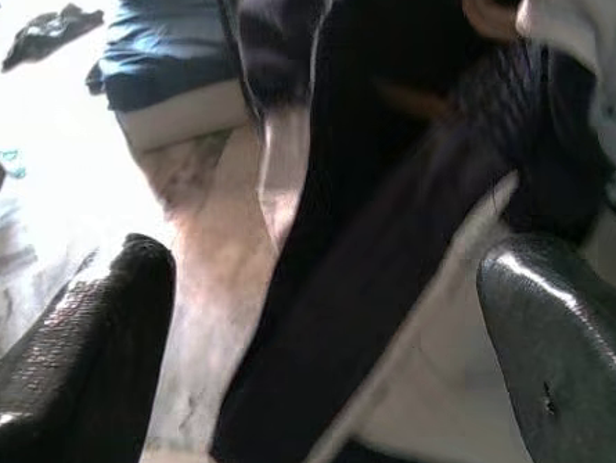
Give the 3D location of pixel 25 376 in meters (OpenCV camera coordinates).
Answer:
(-0.031, 0.016, 0.060)

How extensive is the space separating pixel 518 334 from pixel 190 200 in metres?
1.159

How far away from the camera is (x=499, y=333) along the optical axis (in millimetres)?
94

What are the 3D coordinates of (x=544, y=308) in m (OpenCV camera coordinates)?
(0.033, 0.011, 0.078)

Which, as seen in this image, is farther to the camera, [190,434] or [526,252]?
[190,434]

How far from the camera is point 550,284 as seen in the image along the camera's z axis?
0.079 meters

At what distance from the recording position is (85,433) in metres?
0.062

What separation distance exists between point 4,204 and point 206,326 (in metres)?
0.667

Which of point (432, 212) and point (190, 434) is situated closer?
point (432, 212)

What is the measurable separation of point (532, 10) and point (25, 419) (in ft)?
0.390

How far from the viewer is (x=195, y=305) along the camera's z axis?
1000 millimetres

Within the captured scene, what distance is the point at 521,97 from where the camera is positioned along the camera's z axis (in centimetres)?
13.4

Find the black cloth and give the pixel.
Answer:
[371,223]

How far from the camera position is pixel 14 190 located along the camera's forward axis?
4.354 feet

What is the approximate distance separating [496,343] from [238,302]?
91.5cm

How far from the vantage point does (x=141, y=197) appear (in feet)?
4.061

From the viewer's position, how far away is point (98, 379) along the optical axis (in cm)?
6.5

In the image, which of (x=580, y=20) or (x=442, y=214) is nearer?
(x=580, y=20)
